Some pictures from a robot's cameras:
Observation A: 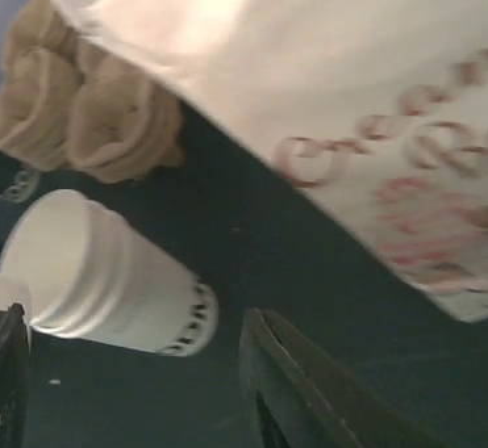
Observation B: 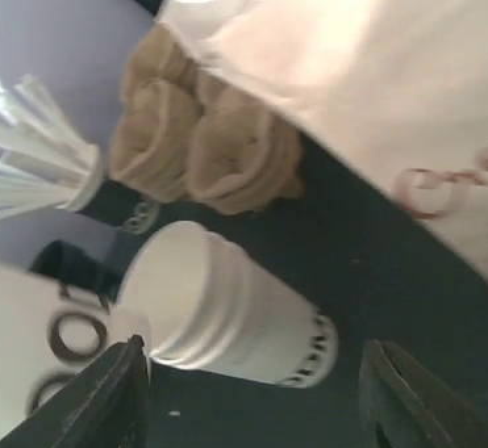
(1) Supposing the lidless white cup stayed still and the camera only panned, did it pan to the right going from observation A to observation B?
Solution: No.
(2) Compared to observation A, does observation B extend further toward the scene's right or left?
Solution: Left.
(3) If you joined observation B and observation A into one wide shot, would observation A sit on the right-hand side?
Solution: Yes.
